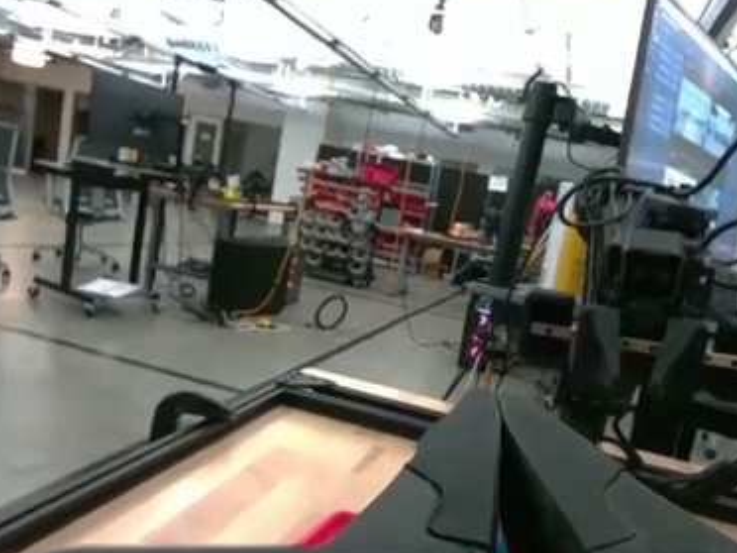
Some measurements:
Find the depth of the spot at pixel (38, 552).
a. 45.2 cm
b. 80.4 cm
a
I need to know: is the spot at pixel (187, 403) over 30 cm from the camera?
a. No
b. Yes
b
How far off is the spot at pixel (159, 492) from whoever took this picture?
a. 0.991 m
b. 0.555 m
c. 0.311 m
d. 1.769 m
b
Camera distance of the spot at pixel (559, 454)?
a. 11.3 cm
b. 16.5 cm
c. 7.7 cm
c
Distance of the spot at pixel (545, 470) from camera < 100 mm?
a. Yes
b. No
a
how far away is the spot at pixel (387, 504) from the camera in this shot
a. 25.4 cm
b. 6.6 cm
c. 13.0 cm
b
